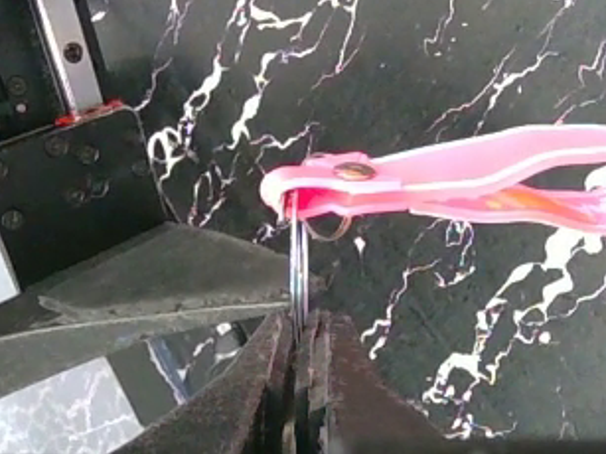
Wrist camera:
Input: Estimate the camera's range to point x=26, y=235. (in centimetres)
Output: 22.0cm
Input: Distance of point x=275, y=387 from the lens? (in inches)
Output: 4.0in
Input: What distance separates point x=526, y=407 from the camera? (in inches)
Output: 12.1in
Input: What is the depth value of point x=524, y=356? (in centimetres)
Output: 30.7cm
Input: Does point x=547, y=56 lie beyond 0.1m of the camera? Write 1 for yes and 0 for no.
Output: 1
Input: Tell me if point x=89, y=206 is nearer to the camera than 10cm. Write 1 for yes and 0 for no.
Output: 0
